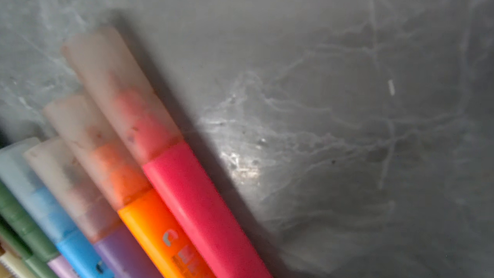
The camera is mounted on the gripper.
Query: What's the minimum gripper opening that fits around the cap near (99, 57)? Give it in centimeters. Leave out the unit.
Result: 1.6
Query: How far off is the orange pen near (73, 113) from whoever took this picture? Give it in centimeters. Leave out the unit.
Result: 7.9
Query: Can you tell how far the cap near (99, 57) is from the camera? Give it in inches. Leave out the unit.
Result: 3.0
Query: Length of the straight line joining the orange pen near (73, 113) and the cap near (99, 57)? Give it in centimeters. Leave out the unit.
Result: 1.8
